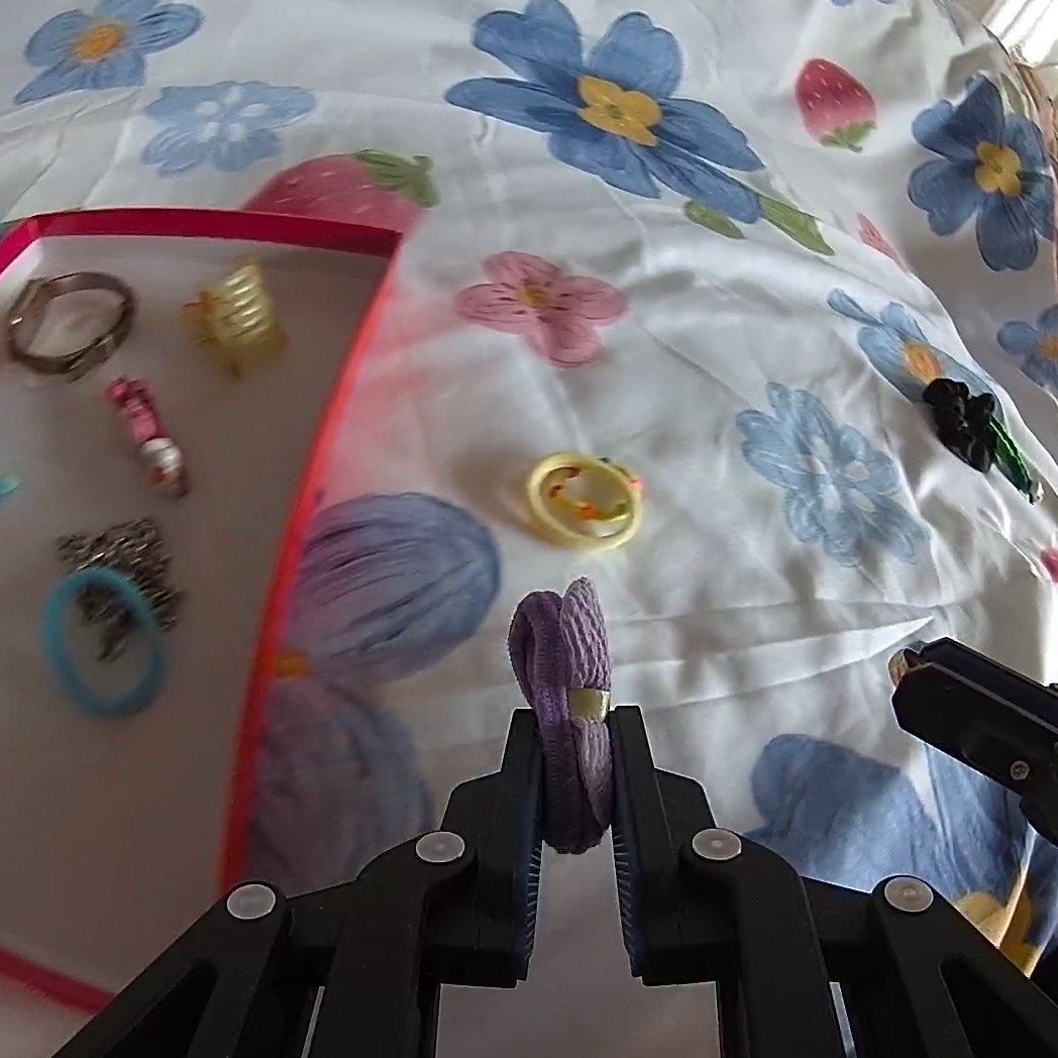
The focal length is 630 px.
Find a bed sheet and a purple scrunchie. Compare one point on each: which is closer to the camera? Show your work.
Bed sheet: pixel (714, 185), depth ~ 42.1 cm
Purple scrunchie: pixel (556, 636), depth ~ 11.6 cm
Depths: 11.6 < 42.1
Answer: purple scrunchie
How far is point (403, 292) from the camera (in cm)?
25.1
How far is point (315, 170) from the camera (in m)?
0.28
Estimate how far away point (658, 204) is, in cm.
36.3
